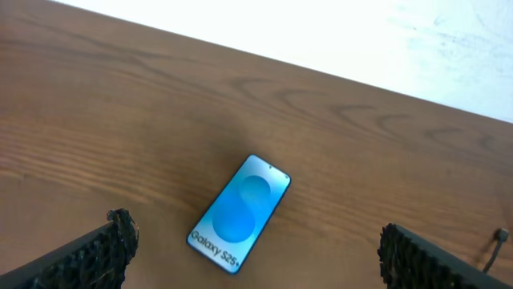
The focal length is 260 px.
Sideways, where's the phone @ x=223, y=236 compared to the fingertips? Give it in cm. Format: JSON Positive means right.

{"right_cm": -4.3}

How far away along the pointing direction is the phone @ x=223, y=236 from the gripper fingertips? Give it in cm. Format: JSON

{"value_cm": 16.7}

